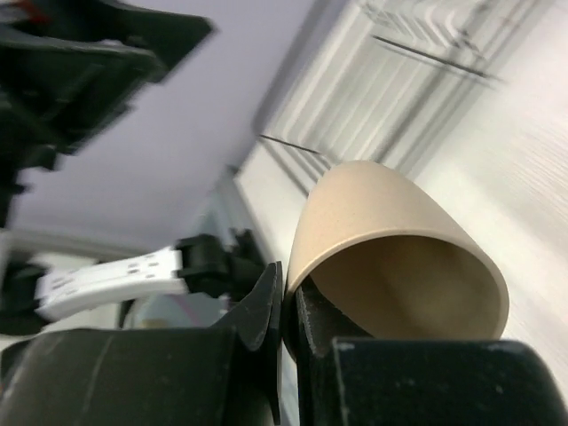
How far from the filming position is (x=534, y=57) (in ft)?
1.16

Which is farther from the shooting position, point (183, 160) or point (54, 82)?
point (183, 160)

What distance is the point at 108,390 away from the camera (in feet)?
0.10

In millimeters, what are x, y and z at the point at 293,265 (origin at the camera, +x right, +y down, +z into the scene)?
(1, 16, 121)

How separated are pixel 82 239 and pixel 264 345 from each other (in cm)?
84.3

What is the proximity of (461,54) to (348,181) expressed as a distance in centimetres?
36.8

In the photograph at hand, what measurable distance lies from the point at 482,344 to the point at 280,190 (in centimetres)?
60.8

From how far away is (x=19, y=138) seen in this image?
0.21 meters

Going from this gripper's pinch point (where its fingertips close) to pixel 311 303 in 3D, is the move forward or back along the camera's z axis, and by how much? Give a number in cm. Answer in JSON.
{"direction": "back", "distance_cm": 5.1}

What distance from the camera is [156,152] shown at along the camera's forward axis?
2.323ft

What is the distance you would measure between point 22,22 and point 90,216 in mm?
586

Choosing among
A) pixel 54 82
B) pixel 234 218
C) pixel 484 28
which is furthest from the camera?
pixel 234 218

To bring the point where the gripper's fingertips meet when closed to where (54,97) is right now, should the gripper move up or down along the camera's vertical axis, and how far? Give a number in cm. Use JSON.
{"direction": "up", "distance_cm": 8.8}

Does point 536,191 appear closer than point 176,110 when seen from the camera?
Yes

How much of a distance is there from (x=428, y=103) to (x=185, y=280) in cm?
40.7

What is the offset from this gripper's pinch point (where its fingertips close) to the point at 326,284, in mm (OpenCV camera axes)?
(18, 13, 15)

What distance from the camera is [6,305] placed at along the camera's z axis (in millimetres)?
458

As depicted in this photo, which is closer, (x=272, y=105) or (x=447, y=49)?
(x=447, y=49)

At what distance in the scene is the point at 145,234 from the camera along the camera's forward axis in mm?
840

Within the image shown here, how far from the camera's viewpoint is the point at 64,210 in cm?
71.7

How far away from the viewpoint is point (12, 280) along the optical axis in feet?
1.57

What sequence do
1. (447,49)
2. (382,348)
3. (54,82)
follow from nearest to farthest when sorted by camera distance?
(382,348) < (54,82) < (447,49)

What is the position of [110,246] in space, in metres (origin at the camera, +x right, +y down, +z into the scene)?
(-0.420, 0.064, 0.806)

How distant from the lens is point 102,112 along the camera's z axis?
0.20 metres

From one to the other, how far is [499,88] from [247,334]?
412 millimetres

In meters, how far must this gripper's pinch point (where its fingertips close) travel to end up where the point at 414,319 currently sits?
0.06

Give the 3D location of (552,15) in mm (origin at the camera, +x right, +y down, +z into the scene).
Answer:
(263, -205, 348)
